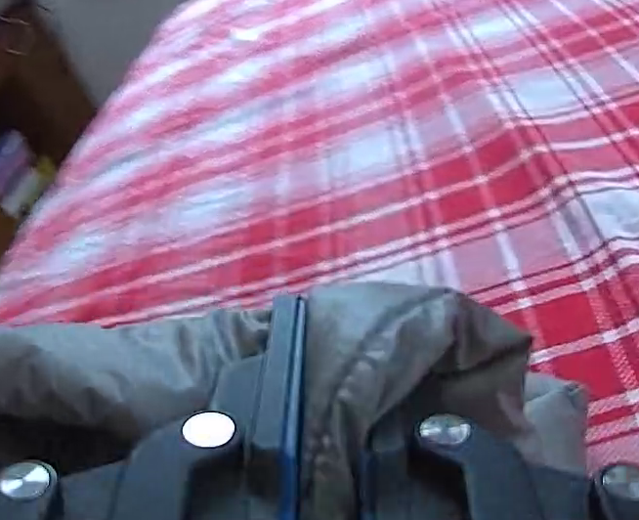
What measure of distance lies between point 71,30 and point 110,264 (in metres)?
2.001

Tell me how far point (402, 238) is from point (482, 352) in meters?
0.277

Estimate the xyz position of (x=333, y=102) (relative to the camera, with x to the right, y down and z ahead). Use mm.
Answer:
(14, -159, 591)

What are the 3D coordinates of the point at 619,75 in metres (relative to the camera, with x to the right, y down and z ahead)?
(0.239, -0.137, 0.414)

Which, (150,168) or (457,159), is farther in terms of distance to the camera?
(150,168)

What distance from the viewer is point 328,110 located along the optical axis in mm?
583

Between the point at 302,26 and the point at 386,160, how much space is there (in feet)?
1.415

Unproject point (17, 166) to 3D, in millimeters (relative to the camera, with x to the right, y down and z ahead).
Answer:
(-1053, -292, 1878)

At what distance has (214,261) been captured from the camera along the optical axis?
0.475m

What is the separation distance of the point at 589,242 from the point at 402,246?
0.410 ft

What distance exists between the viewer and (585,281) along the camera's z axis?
309 mm

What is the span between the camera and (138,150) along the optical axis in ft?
2.360

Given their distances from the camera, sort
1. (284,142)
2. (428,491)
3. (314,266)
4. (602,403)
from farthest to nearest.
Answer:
(284,142)
(314,266)
(602,403)
(428,491)

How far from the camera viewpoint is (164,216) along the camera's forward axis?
56.3 centimetres

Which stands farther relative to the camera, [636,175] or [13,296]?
[13,296]

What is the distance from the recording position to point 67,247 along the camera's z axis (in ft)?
1.973

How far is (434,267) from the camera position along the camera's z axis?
36.8 cm

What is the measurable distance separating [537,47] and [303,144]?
9.39 inches

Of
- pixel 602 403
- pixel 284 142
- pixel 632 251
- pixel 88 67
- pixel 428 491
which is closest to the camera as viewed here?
pixel 428 491

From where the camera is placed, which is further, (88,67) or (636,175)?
(88,67)

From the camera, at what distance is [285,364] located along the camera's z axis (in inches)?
3.95

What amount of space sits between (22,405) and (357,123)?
0.457m

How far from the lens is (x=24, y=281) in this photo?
23.32 inches
